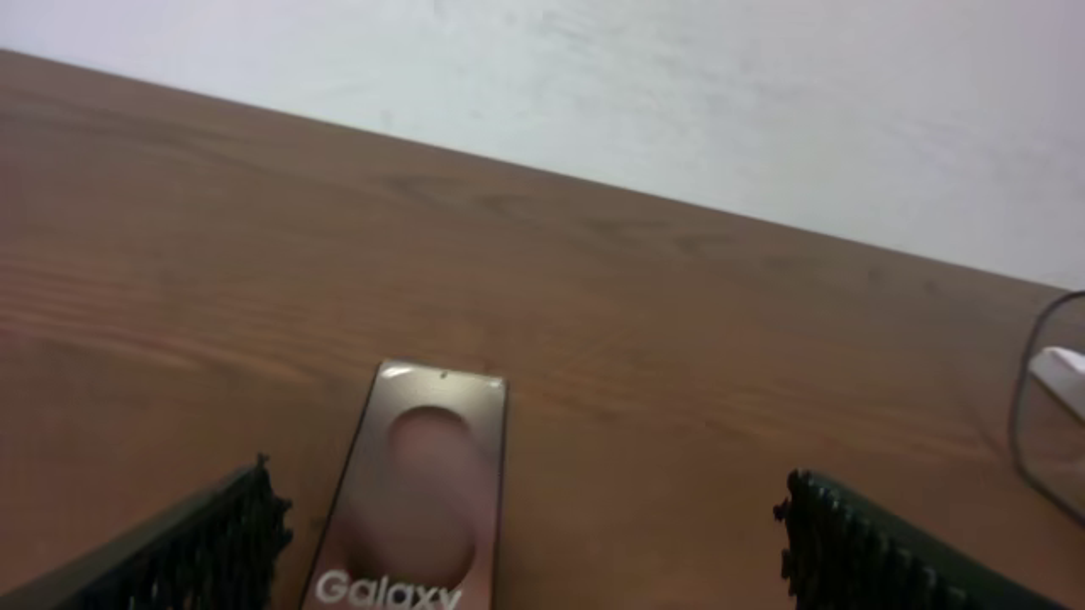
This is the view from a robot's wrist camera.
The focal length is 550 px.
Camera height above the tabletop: 25 cm
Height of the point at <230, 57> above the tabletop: 4 cm
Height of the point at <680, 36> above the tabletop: 16 cm
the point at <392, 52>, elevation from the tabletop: 8 cm
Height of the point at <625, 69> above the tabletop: 12 cm
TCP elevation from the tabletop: 16 cm
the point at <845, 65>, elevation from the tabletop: 18 cm
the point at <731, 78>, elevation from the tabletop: 14 cm
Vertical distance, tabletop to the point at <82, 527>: 0 cm
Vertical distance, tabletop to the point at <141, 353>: 0 cm
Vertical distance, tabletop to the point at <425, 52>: 9 cm
